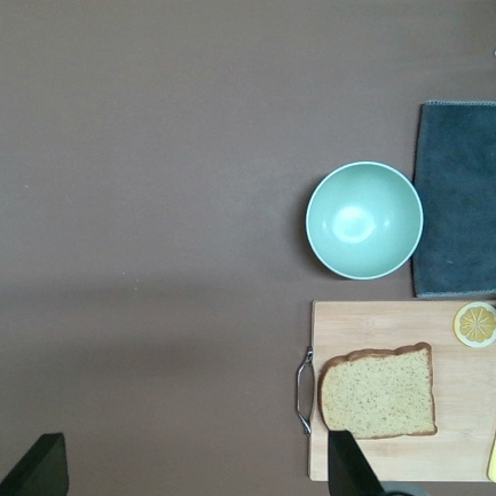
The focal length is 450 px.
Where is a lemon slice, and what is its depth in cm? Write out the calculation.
Location: (478, 321)
Edges: (477, 301), (477, 347)
Apparent span = 347 - 301 = 46 px
Physical span ~ 5.8 cm
Depth = focal length * physical span / apparent span = 450 * 5.8 / 46 = 56.7 cm
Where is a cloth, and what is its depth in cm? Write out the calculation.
Location: (467, 138)
Edges: (459, 295), (469, 102)
Apparent span = sqrt((469 - 459)**2 + (295 - 102)**2) = 193 px
Physical span ~ 23.8 cm
Depth = focal length * physical span / apparent span = 450 * 23.8 / 193 = 55.5 cm
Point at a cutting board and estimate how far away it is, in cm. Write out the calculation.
Location: (467, 372)
Edges: (440, 480), (442, 301)
Apparent span = sqrt((442 - 440)**2 + (480 - 301)**2) = 179 px
Physical span ~ 23.6 cm
Depth = focal length * physical span / apparent span = 450 * 23.6 / 179 = 59.3 cm
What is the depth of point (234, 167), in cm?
54.9
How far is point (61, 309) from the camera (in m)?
0.568
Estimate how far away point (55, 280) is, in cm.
56.5
